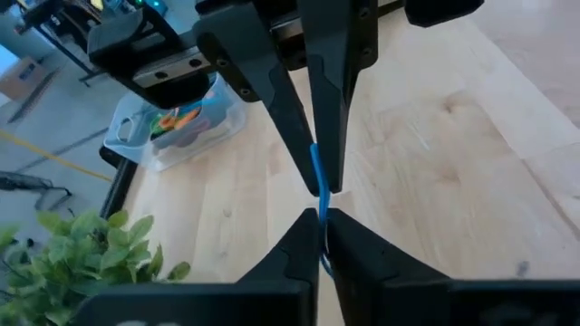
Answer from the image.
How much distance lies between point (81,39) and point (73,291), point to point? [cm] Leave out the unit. 448.9
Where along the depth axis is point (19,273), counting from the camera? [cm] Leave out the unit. 20.4
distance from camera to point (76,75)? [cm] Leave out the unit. 419.5
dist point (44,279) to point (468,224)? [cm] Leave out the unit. 30.3
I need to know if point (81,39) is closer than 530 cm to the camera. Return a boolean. true
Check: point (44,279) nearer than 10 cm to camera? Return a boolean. false
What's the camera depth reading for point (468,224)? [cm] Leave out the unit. 22.4
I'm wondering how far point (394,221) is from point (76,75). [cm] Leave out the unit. 526.0
